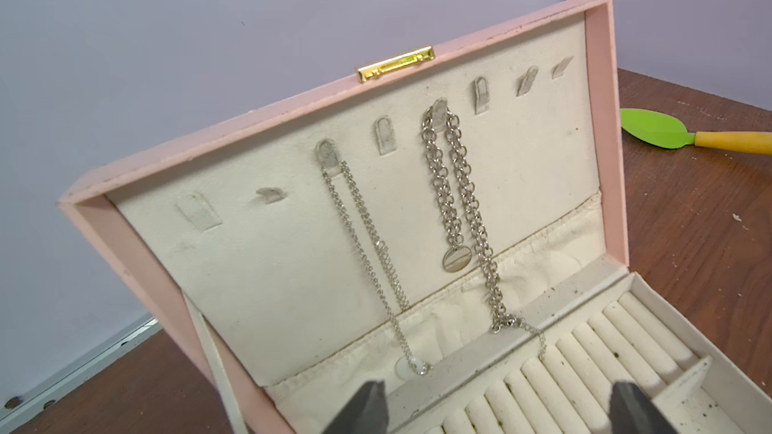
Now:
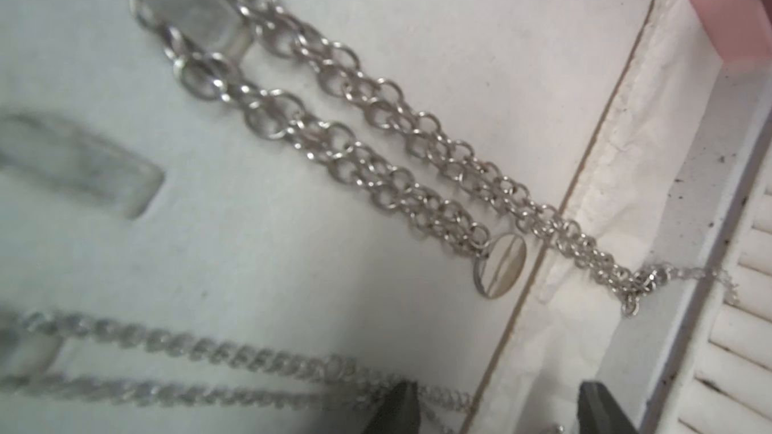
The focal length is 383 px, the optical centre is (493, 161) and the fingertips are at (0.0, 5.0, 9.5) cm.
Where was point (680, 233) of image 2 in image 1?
[538, 311]
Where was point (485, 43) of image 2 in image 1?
[506, 174]
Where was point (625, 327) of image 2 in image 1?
[487, 336]
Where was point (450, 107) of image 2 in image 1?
[481, 186]
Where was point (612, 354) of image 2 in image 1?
[473, 344]
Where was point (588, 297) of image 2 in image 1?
[481, 306]
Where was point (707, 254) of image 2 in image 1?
[543, 326]
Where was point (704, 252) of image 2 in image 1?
[542, 324]
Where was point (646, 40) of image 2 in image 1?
[571, 215]
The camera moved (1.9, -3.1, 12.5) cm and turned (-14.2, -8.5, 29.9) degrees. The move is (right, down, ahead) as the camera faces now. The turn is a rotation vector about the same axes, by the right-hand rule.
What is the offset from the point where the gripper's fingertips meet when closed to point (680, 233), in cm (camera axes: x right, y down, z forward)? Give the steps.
Same point in image 1: (538, 311)
Lens distortion: small, but non-square pixels can throw off triangulation
Estimated depth ≈ 13.8 cm
Right of the camera ≈ 6.7 cm
Down from the camera ≈ 2.4 cm
From the fingertips = (right, down, depth) − fingertips = (6.7, 2.4, 13.8) − (0.0, 5.0, 9.5) = (6.7, -2.6, 4.3) cm
Would the fingertips close on that exact spot? no
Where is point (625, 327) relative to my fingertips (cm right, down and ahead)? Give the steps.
Same point in image 1: (487, 336)
Lens distortion: small
Without the rotation = (487, 336) rotated by (14.2, 8.5, -29.9) degrees = (601, 204)
Parallax in y = 204 − 327 = -123 px
Pixels from centre = 204 − 161 = 43 px
Depth = (focal length × move down − pixels from centre × move ahead) / parallax = (383 × (-3.1) − 43 × 12.5) / (-123) = (-1187.3 − 537.5) / (-123) = -1724.8 / (-123) = 14.0 cm
Right of the camera ≈ 4.9 cm
Down from the camera ≈ 5.7 cm
From the fingertips = (right, down, depth) − fingertips = (4.9, 5.7, 14.0) − (0.0, 5.0, 9.5) = (4.9, 0.7, 4.5) cm
Would the fingertips close on that exact spot? no
